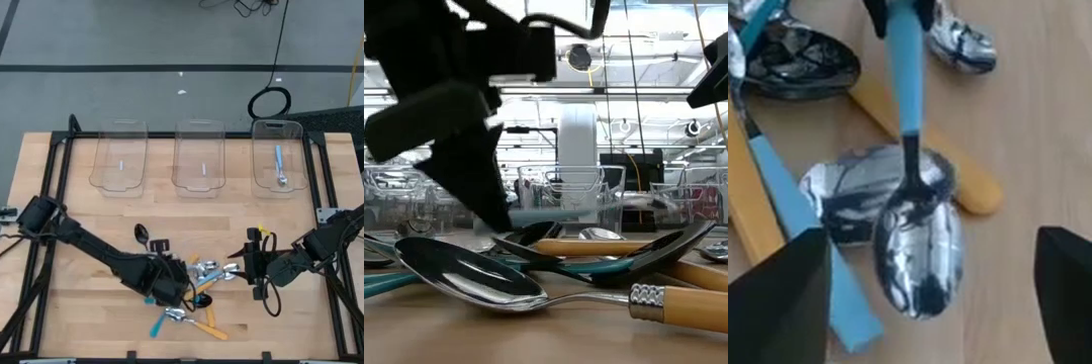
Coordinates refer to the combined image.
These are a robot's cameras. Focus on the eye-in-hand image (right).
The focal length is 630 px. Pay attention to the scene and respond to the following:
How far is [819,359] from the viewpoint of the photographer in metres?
0.093

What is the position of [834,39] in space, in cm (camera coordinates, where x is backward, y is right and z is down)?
(-26.0, -3.2, -6.0)

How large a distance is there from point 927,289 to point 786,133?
10.0 centimetres

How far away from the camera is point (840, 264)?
0.219m

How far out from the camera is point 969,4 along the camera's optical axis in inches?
12.54

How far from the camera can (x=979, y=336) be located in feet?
0.759

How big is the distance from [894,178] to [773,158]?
0.046 meters

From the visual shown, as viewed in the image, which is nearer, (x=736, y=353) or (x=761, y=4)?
(x=736, y=353)

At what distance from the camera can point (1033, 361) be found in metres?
0.232

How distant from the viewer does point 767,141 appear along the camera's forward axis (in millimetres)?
234

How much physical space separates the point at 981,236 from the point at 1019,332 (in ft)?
0.130

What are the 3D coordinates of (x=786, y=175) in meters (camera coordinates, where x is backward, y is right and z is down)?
(-0.230, -0.046, -0.002)

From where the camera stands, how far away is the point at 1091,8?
336 millimetres

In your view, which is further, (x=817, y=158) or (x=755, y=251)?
(x=817, y=158)

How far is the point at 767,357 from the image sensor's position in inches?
2.60

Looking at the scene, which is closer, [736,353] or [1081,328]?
[736,353]

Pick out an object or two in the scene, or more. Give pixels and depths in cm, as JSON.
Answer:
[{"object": "light-blue-handled spoon", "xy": [903, 83], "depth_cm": 23.7}]

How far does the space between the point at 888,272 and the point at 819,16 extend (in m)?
0.148
